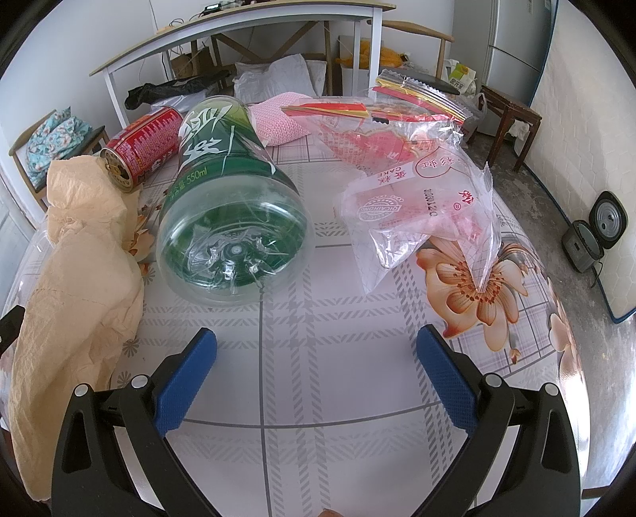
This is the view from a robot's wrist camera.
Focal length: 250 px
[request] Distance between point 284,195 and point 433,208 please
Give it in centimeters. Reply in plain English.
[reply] Just about 7 cm.
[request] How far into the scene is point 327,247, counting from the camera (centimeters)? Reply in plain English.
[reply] Estimated at 15 cm.
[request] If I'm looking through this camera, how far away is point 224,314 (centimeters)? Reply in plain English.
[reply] Roughly 12 cm from the viewpoint.
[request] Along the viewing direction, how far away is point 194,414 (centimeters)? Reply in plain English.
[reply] It's 9 cm away.
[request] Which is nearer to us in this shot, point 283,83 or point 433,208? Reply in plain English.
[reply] Point 433,208 sits closer.
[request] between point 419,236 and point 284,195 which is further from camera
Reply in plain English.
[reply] Point 419,236 is deeper.
